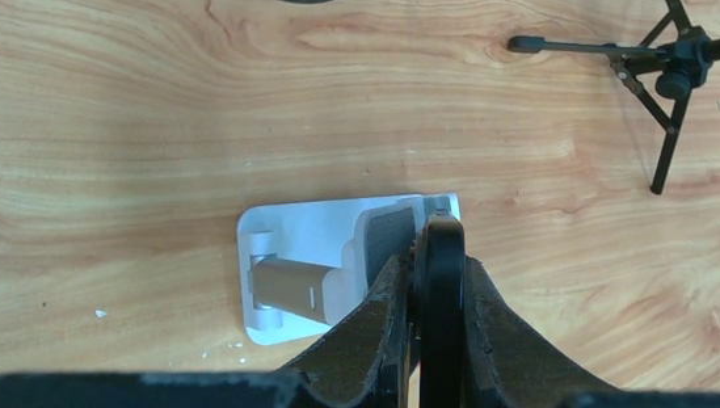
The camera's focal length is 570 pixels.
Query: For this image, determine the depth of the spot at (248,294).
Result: roughly 275 mm
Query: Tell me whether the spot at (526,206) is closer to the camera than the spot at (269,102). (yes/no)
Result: no
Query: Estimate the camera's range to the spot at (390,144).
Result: roughly 319 mm
